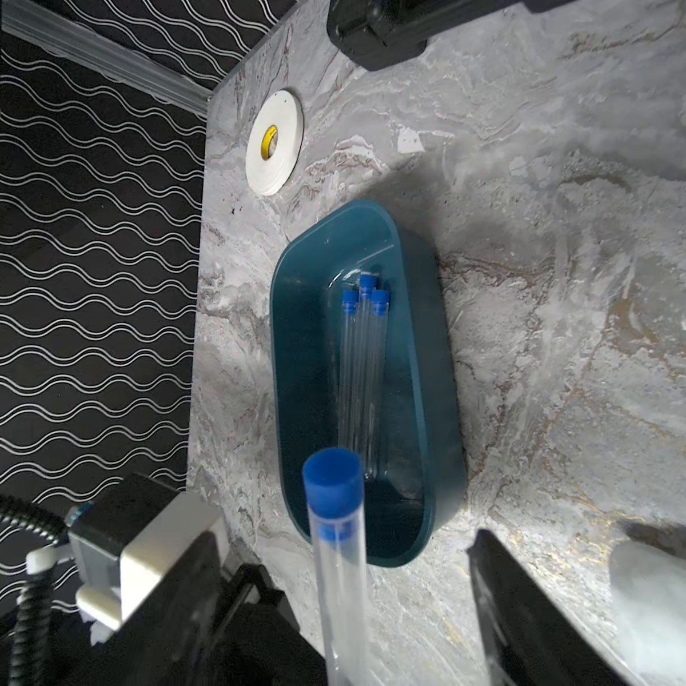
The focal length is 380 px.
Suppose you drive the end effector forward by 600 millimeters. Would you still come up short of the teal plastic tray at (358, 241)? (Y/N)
N

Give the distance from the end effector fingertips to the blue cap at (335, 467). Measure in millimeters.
My estimate: 20 millimeters.

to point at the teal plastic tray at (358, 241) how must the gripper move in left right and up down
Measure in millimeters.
It needs 7 millimeters to the right and 5 millimeters up.

